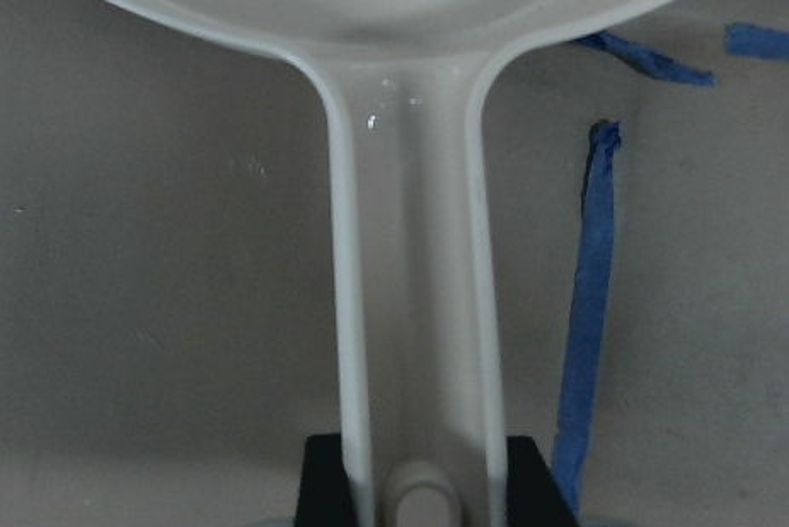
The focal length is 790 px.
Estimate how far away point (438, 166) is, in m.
0.156
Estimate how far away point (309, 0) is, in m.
0.211
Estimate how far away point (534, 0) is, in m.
0.208
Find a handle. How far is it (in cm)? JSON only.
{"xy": [420, 370], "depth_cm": 15.0}
